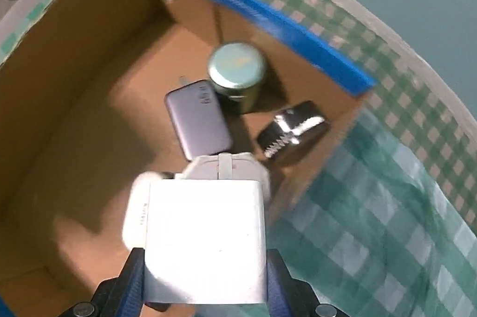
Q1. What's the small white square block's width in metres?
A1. 0.047 m

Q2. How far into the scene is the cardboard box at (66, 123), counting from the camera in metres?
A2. 0.279 m

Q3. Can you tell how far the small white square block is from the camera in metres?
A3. 0.110 m

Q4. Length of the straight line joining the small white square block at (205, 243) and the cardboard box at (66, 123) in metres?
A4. 0.242 m

